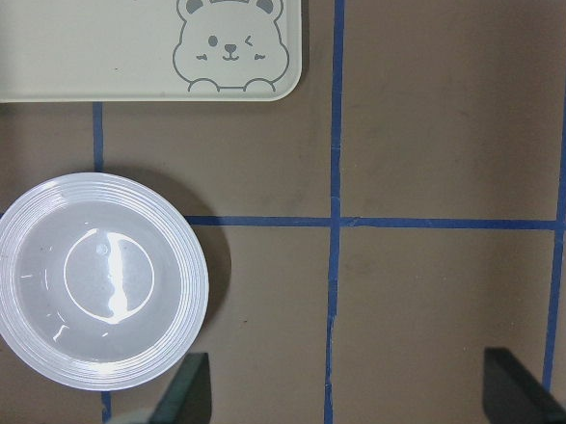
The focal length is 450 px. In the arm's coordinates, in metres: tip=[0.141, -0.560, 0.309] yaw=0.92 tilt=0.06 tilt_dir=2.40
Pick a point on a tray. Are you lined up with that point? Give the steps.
Tray: at (91, 34)
Going straight down, the gripper lands at: (321, 239)
Gap right in the picture ≈ -0.225 m
Gap up in the picture ≈ 0.213 m
Picture right, in the arm's axes = (cos(yaw), sin(yaw)) = (cos(0.92), sin(0.92)) = (0.606, 0.796)
Picture up, in the arm's axes = (-sin(yaw), cos(yaw)) = (-0.796, 0.606)
Move = gap right · picture right + gap up · picture up = -0.225 · (0.606, 0.796) + 0.213 · (-0.796, 0.606) = (-0.306, -0.050) m
New position = tip + move = (0.141, -0.560) + (-0.306, -0.050) = (-0.165, -0.610) m
Length of the move = √((-0.306)² + (-0.050)²) = 0.310 m
Lined up (within 0.02 m)? 0.310 ≥ 0.02, so no
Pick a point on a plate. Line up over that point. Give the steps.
Plate: at (103, 271)
Going straight down, the gripper lands at: (321, 239)
Gap right in the picture ≈ -0.231 m
Gap up in the picture ≈ -0.029 m
Picture right, in the arm's axes = (cos(yaw), sin(yaw)) = (cos(0.92), sin(0.92)) = (0.606, 0.796)
Picture up, in the arm's axes = (-sin(yaw), cos(yaw)) = (-0.796, 0.606)
Move = gap right · picture right + gap up · picture up = -0.231 · (0.606, 0.796) + (-0.029) · (-0.796, 0.606) = (-0.117, -0.201) m
New position = tip + move = (0.141, -0.560) + (-0.117, -0.201) = (0.024, -0.761) m
Length of the move = √((-0.117)² + (-0.201)²) = 0.233 m
Lined up before moving (within 0.02 m)? 0.233 ≥ 0.02, so no
